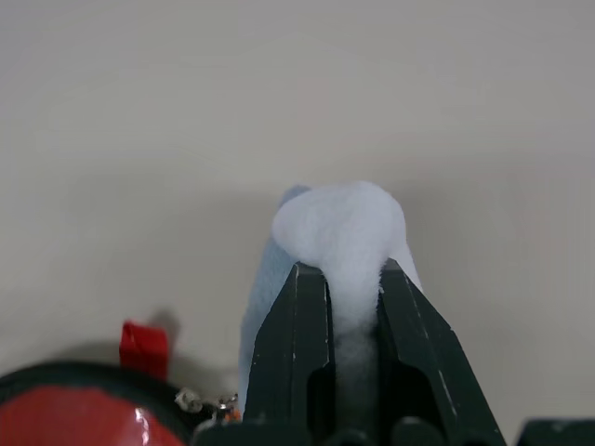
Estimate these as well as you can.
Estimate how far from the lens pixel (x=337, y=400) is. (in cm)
6.7
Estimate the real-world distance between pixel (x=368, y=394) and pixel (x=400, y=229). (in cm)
3.9
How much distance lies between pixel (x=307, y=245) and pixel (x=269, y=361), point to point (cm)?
2.9
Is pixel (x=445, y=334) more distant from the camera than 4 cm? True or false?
True
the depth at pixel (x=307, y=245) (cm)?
8.3
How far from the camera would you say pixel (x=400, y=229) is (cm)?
8.9
